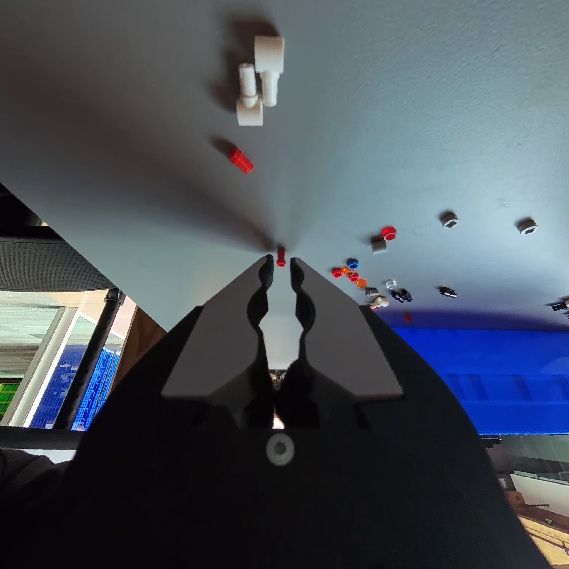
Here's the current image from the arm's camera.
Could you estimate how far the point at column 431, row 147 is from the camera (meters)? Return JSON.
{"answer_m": 0.097}

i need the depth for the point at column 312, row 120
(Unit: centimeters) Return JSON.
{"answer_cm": 8.8}

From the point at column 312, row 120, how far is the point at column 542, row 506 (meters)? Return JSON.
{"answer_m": 8.179}

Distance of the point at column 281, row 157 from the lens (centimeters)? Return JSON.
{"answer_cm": 10.0}

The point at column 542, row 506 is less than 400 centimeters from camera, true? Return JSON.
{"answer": false}

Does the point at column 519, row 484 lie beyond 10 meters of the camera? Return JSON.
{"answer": false}

